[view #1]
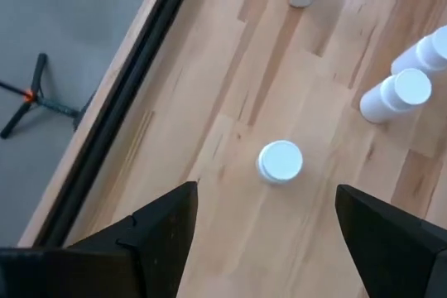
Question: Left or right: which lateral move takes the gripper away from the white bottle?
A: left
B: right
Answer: A: left

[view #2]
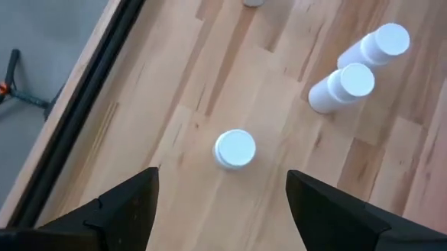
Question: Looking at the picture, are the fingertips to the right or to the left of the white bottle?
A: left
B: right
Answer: A: left

